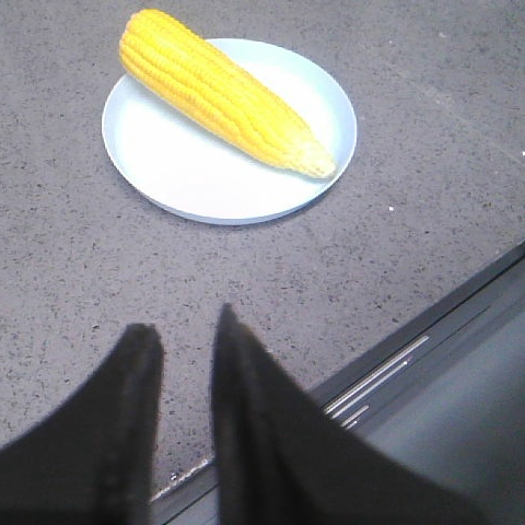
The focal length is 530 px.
How far apart are the corn seen at <164, 55> and the plate seen at <184, 168> in real space, point to point (inches)? Leave out the unit.
3.1
How far should the jaws open to grab the corn (inches)? Leave out the unit.
1.8
At what distance from the camera does the corn appear (inches)? Leave out the unit.
14.7
How far is the plate from me, looking through this camera (inches)? Leave out the unit.
15.0
